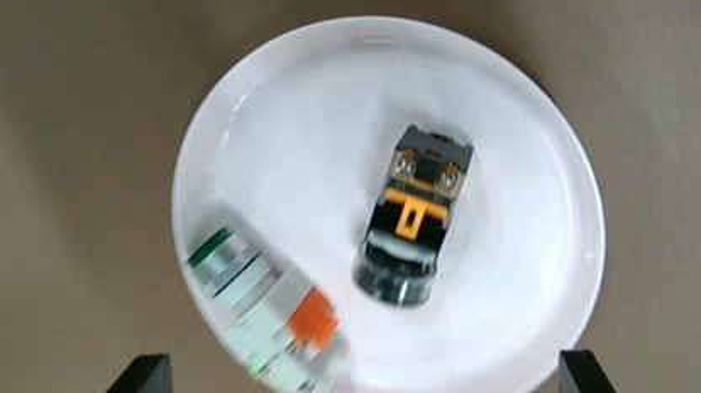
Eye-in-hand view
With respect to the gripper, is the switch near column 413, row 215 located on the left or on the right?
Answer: right
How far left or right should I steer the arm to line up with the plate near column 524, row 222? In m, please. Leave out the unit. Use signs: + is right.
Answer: 0.059
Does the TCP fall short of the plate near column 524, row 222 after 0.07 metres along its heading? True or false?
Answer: True.
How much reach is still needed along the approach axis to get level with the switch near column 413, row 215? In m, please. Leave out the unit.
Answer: 0.084
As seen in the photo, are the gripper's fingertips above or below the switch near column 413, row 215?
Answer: Below.
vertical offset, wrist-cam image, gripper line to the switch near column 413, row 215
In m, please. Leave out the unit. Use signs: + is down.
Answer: -0.016
